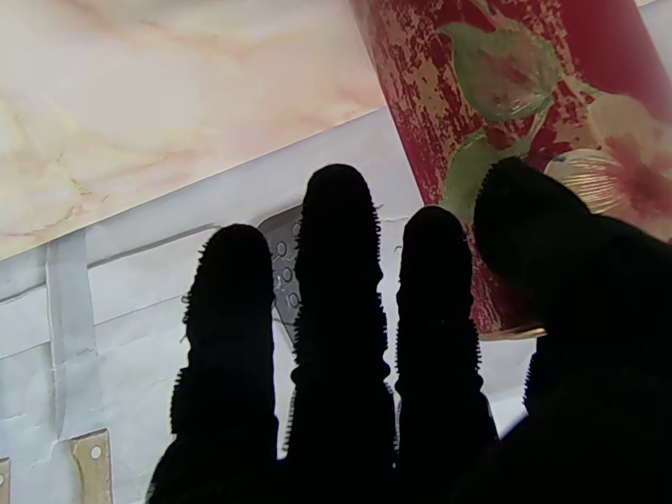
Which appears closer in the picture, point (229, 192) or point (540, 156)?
point (540, 156)

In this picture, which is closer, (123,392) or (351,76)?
(351,76)

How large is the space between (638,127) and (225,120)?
236 mm

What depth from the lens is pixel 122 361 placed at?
0.334 metres

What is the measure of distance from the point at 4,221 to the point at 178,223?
0.335 ft

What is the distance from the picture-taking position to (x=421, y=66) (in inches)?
4.99

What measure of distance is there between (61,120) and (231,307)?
20.0 cm

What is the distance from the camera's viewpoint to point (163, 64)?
22.4 cm

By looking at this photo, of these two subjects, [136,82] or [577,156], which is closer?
[577,156]

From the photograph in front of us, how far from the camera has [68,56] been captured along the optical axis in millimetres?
206

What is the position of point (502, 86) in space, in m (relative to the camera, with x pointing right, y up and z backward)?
(0.043, 0.043, -0.110)

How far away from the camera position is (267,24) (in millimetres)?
214

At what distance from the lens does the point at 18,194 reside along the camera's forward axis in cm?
30.0

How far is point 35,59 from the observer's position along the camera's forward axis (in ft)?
0.666

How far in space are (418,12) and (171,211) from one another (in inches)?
10.41

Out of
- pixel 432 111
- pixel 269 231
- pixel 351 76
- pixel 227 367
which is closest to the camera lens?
pixel 227 367

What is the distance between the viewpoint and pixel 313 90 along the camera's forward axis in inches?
10.77

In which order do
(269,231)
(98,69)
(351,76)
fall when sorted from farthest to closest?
(269,231) → (351,76) → (98,69)

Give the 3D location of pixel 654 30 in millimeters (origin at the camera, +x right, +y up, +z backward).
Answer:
(229, 160, -284)

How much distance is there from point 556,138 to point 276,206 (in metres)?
0.242

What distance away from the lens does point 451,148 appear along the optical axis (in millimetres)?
120

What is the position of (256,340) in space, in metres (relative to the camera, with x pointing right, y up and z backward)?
(-0.016, -0.019, -0.100)

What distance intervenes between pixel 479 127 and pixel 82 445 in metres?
0.336
